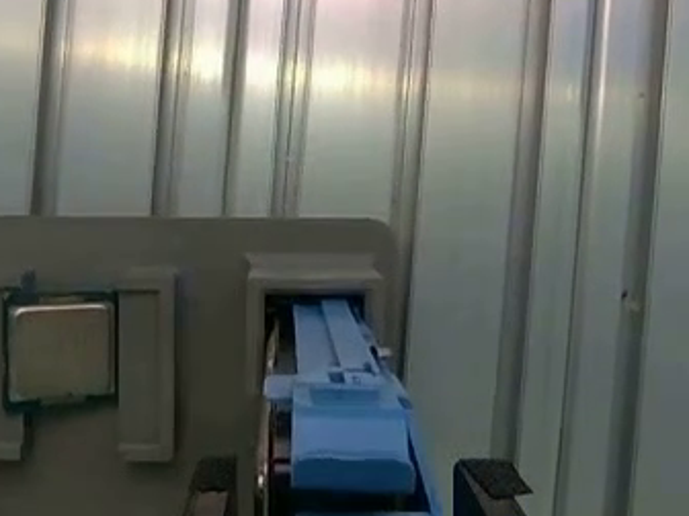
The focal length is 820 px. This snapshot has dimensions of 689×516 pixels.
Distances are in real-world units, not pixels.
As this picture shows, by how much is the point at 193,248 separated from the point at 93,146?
4.8cm

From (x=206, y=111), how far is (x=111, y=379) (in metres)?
0.092

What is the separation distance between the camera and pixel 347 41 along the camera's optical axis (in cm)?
26.6

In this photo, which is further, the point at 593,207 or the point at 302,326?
the point at 593,207

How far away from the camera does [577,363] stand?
28.3cm

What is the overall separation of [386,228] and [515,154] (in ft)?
0.168

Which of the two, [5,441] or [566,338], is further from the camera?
[566,338]

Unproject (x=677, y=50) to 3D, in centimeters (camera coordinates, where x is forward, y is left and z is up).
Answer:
(27.5, -11.2, 7.1)

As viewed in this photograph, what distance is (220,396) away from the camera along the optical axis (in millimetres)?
265

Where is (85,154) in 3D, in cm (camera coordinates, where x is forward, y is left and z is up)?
(26.2, 8.6, 3.4)

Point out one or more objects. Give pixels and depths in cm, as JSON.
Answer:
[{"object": "disk", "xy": [351, 422], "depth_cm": 12.1}, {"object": "processor chip", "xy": [58, 351], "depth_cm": 25.1}]

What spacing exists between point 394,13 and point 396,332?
4.20 inches

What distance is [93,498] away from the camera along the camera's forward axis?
0.266 m

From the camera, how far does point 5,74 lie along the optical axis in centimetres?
25.9

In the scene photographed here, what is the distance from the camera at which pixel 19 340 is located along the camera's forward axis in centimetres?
24.8

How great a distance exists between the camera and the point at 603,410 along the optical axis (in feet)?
0.933

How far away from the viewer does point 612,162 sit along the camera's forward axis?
0.277 metres

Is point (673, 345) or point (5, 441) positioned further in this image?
point (673, 345)
